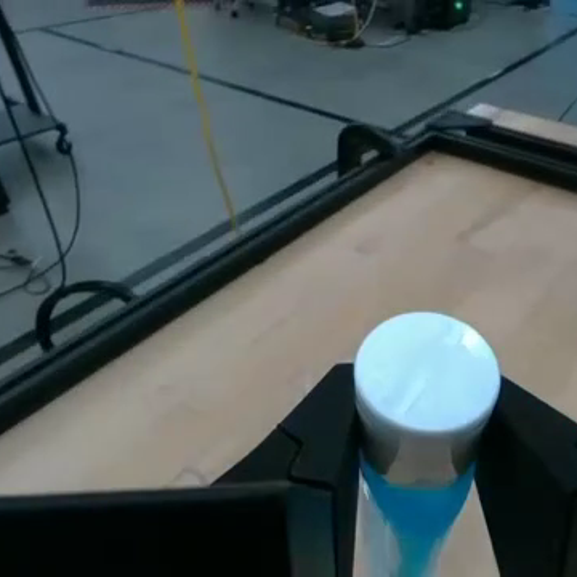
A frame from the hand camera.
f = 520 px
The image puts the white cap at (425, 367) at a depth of 82 millimeters.
